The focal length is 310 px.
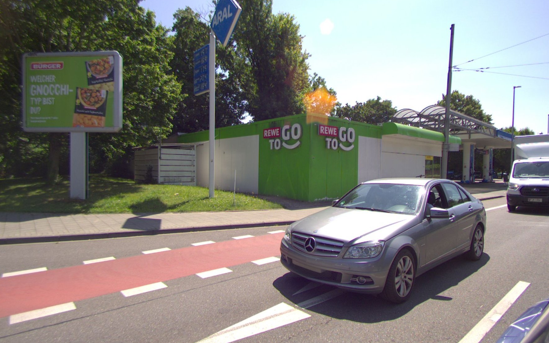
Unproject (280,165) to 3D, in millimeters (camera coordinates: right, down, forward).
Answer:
(298, -286, 14702)

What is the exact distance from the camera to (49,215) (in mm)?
9328

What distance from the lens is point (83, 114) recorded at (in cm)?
1135

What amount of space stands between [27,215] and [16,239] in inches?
114

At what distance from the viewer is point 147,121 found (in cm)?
1386

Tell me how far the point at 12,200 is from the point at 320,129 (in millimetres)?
12099

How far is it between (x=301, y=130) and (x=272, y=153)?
7.44 feet

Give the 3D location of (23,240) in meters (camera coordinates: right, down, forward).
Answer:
(-5.61, 1.47, 6.84)

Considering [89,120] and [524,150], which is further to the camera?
[524,150]

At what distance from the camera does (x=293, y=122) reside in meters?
14.0

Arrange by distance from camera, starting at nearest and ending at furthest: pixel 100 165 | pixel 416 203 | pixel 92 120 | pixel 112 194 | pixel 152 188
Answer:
pixel 416 203 → pixel 92 120 → pixel 112 194 → pixel 152 188 → pixel 100 165

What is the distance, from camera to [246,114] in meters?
28.9

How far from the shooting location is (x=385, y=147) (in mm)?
17583

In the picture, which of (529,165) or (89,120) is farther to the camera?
(529,165)

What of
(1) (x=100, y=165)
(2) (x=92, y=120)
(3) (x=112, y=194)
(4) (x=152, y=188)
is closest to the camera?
(2) (x=92, y=120)

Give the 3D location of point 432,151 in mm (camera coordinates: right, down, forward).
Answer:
(11217, -1395, 21762)

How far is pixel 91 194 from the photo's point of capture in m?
12.4

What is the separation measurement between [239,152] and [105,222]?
961 centimetres

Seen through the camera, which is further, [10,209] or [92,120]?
[92,120]

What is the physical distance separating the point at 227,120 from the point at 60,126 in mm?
17798

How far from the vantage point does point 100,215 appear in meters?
9.48

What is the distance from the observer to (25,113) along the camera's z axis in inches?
456

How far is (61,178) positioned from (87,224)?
8.41m
